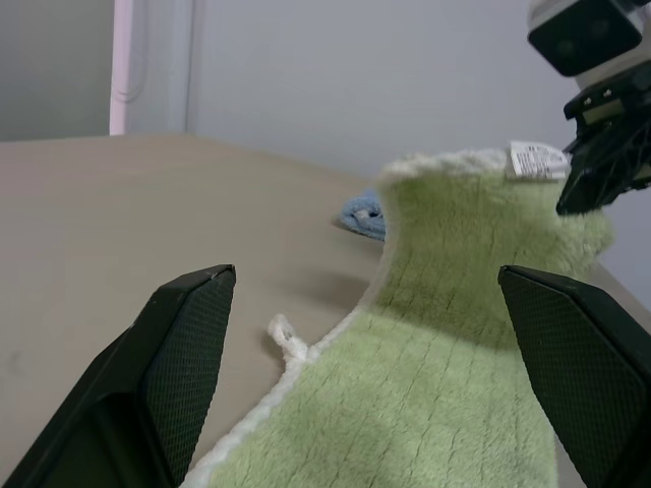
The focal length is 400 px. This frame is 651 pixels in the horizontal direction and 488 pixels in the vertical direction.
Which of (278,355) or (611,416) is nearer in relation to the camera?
(611,416)

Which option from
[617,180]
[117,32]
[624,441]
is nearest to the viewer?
[624,441]

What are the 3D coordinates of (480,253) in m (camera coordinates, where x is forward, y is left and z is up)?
(0.213, -0.081, -0.004)

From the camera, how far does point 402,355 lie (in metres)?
0.20

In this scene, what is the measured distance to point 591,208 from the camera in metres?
0.19

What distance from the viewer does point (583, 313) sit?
0.231 ft

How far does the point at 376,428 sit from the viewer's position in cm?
15.5

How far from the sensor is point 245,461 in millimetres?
136

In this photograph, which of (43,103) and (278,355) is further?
(43,103)

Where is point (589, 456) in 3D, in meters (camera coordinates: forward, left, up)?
(0.069, -0.045, -0.037)

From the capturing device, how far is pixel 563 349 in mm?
76

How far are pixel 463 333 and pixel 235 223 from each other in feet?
0.73

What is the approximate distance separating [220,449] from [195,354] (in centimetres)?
8.2

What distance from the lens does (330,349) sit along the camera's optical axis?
0.20m

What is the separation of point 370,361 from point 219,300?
0.12 metres

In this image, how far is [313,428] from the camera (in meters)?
0.15

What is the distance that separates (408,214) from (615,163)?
4.00 inches

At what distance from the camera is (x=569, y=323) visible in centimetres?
7.4

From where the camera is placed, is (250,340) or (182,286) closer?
(182,286)

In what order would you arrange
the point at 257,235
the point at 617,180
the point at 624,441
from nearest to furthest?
the point at 624,441
the point at 617,180
the point at 257,235

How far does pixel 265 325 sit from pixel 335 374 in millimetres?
54

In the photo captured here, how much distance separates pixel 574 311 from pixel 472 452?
103mm

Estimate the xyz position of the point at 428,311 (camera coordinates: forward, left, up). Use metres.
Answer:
(0.224, -0.057, -0.037)
